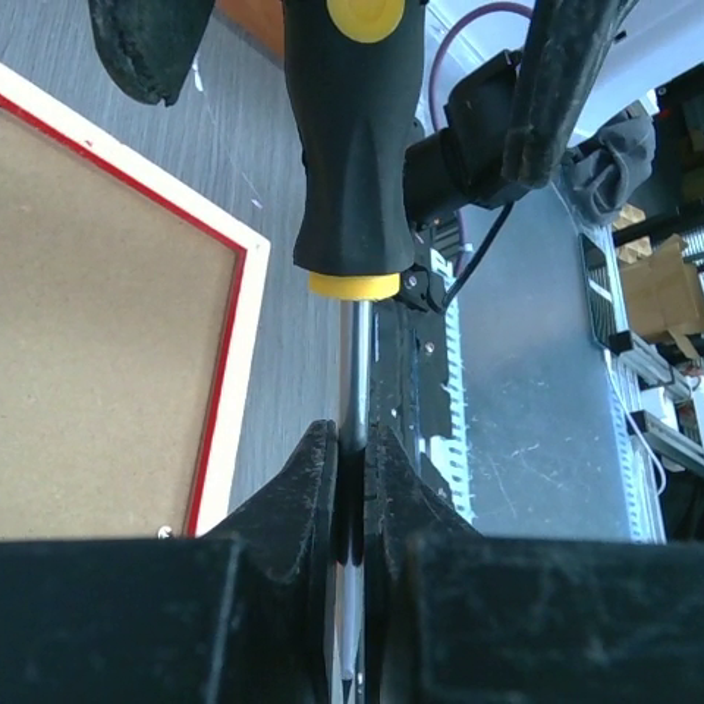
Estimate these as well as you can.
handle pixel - (358, 147)
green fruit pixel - No green fruit in view.
